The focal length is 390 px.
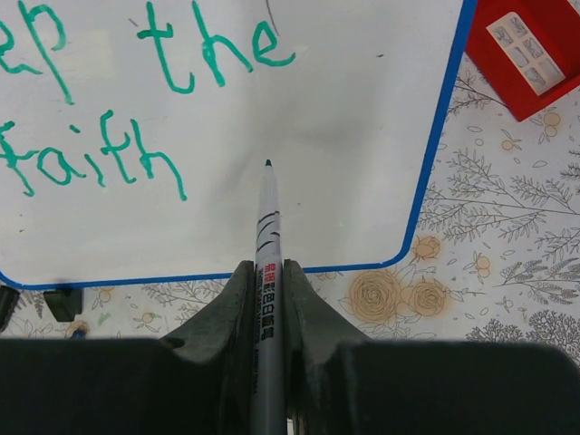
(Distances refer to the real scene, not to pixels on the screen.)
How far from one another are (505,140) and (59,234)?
0.342 m

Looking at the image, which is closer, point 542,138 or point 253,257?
point 253,257

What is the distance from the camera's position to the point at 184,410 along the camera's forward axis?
1.82 inches

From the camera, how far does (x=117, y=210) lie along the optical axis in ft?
0.788

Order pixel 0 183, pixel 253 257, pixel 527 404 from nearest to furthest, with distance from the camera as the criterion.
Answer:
pixel 527 404 → pixel 0 183 → pixel 253 257

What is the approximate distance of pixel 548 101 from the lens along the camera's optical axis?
29.3 centimetres

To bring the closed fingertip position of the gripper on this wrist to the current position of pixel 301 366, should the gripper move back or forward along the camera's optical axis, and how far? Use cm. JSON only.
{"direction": "back", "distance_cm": 8.6}

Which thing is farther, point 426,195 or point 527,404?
point 426,195

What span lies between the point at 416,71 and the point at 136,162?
0.155 metres

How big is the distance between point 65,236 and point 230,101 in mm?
150

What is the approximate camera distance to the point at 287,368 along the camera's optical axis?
9.6 centimetres

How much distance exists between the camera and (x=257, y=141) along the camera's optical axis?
0.213 metres

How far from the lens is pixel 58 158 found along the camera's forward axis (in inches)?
8.30

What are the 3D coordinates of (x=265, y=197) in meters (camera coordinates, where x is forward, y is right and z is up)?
(0.171, -0.011, 0.009)

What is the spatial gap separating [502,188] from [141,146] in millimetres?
274

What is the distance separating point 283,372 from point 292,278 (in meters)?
0.029

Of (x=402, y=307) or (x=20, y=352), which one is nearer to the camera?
(x=20, y=352)

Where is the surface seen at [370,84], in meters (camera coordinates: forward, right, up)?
(0.195, 0.039, 0.065)

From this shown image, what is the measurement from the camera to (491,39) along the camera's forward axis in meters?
0.299

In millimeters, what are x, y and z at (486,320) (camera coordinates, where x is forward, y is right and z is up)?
(309, 152, -80)

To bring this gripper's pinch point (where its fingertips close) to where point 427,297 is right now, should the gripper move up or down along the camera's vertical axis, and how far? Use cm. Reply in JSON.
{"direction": "down", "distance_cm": 4.3}

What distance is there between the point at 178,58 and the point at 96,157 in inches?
3.00

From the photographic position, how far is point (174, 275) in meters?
0.287

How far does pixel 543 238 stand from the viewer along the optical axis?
31.6 cm

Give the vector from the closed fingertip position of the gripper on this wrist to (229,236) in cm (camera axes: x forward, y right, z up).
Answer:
(11.5, -3.3, 0.7)

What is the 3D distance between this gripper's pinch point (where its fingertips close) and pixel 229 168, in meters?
0.094

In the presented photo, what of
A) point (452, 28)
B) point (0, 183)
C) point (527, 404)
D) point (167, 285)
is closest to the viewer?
point (527, 404)
